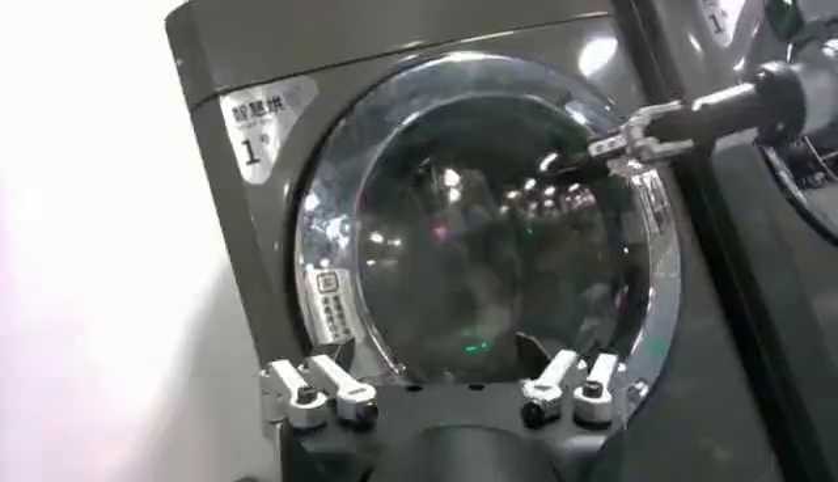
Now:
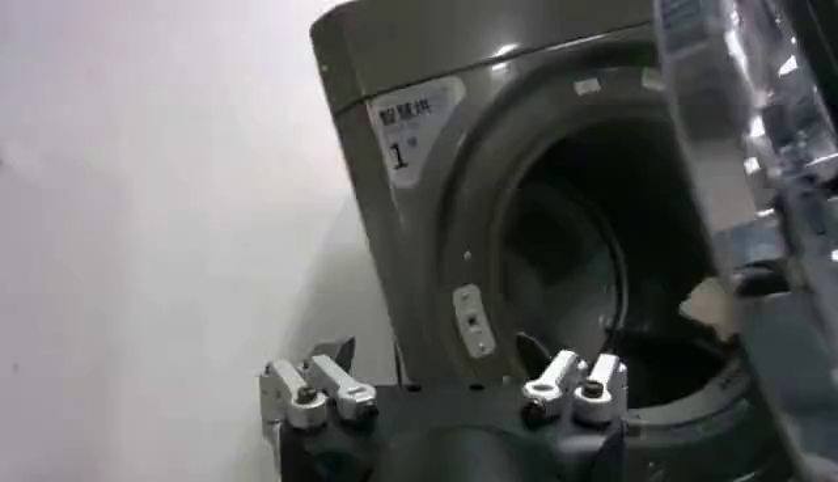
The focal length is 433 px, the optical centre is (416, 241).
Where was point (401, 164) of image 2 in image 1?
[252, 159]
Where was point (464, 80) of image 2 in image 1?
[316, 80]
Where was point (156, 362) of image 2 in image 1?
[34, 367]
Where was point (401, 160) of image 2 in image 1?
[252, 156]
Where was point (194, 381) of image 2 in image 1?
[80, 386]
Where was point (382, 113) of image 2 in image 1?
[235, 109]
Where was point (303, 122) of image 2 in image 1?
hidden
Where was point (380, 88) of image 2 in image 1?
[234, 84]
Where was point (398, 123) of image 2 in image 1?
[250, 120]
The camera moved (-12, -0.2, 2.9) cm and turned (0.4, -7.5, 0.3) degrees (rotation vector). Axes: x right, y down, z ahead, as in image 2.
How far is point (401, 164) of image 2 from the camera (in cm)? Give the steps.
Match in image 1: (252, 159)
Lens distortion: small
Without the rotation = (252, 159) rotated by (-0.4, 7.5, -0.3) degrees = (314, 166)
Parallax in x = 314 - 401 = -87 px
Pixels from centre = 314 - 416 = -102 px
Depth = (focal length · move right - pixels from centre · move ahead) / parallax = (433 · (-12) - (-102) · 2.9) / (-87) = (-5196 - (-295.8)) / (-87) = -4900.2 / (-87) = 56.3 cm
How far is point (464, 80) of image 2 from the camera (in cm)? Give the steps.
Match in image 1: (316, 80)
Lens distortion: small
Without the rotation = (316, 80) rotated by (-0.4, 7.5, -0.3) degrees = (374, 87)
Parallax in x = 374 - 464 = -90 px
Pixels from centre = 374 - 416 = -42 px
Depth = (focal length · move right - pixels from centre · move ahead) / parallax = (433 · (-12) - (-42) · 2.9) / (-90) = (-5196 - (-121.8)) / (-90) = -5074.2 / (-90) = 56.4 cm
